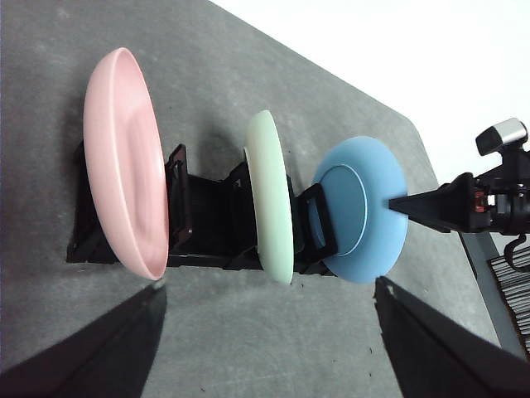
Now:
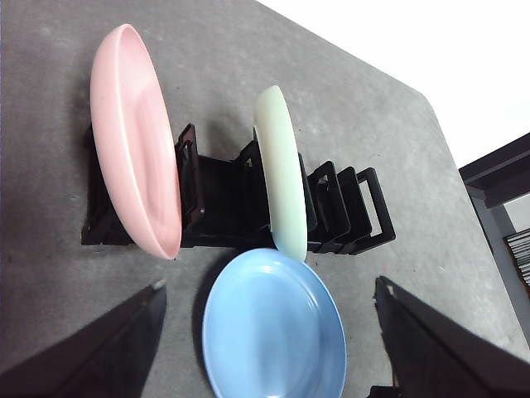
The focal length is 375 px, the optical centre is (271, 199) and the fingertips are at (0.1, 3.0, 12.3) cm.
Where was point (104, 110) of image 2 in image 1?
[97, 131]
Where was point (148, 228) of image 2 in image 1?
[134, 246]
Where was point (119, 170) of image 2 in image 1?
[109, 191]
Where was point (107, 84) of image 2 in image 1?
[102, 107]
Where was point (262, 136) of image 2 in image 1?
[252, 159]
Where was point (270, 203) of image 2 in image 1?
[257, 224]
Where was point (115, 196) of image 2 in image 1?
[102, 213]
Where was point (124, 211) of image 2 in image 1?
[111, 228]
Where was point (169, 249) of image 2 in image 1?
[154, 268]
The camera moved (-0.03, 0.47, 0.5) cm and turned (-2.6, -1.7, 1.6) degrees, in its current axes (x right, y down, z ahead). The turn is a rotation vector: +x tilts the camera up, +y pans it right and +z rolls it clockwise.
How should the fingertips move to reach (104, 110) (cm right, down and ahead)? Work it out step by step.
Match in image 1: (97, 131)
Lens distortion: small, but the shift is too small to rely on once the turn is undone
Depth: about 24.2 cm
Right of the camera = (x - centre x) * depth / focal length = (104 - 271) * 24.2 / 375 = -10.8 cm
Down from the camera = (y - centre y) * depth / focal length = (110 - 199) * 24.2 / 375 = -5.7 cm
Offset = (right, down, depth) - fingertips = (-10.8, -5.7, 24.2) - (0.1, 3.0, 12.3) = (-10.9, -8.7, 11.9) cm
Between the fingers? no
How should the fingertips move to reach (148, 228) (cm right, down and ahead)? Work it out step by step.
Match in image 1: (134, 246)
Lens distortion: small
With the camera's turn undone = (134, 246) rotated by (2.6, 1.7, -1.6) degrees = (148, 232)
Disparity in y = 232 - 228 = 4 px, too small to triangulate
Depth: about 26.7 cm
Right of the camera = (x - centre x) * depth / focal length = (148 - 271) * 26.7 / 375 = -8.8 cm
Down from the camera = (y - centre y) * depth / focal length = (228 - 199) * 26.7 / 375 = 2.1 cm
Offset = (right, down, depth) - fingertips = (-8.8, 2.1, 26.7) - (0.1, 3.0, 12.3) = (-8.9, -0.9, 14.4) cm
Between the fingers? no
